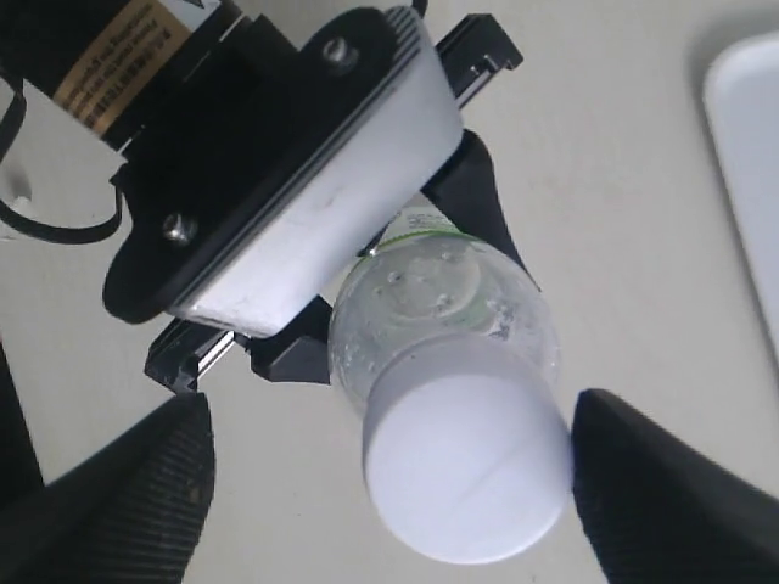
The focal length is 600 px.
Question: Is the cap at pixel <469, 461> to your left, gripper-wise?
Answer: Nope

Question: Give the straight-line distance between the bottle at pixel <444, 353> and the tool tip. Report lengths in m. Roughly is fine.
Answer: About 0.02 m

